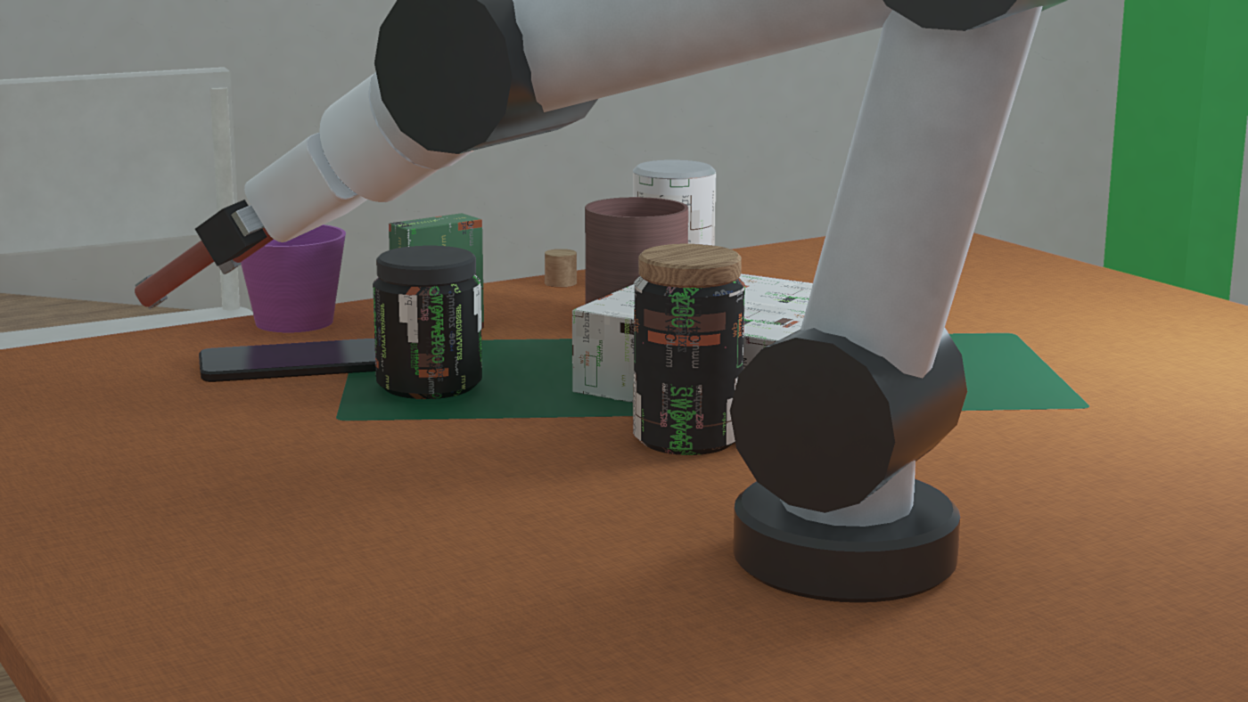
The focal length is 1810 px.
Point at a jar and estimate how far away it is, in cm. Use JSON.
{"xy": [427, 322], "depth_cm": 129.2}
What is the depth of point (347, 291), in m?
4.607
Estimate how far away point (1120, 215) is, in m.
2.623
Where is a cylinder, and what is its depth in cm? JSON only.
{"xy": [561, 267], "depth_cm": 163.4}
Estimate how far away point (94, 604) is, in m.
0.963
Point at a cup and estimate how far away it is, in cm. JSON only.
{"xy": [296, 281], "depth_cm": 146.8}
